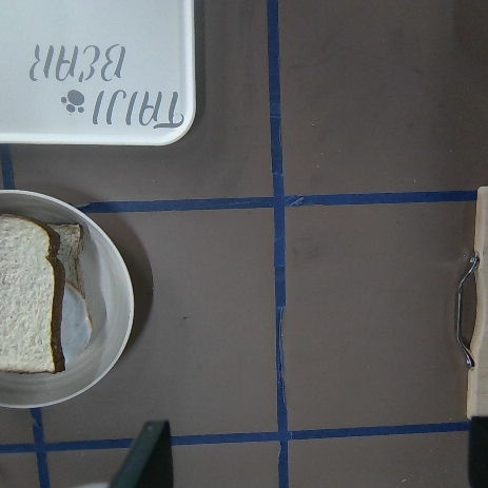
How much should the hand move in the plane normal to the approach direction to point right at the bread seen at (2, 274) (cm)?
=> 25.9 cm left, 0.8 cm up
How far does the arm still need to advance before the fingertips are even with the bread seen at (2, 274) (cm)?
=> 27.6 cm
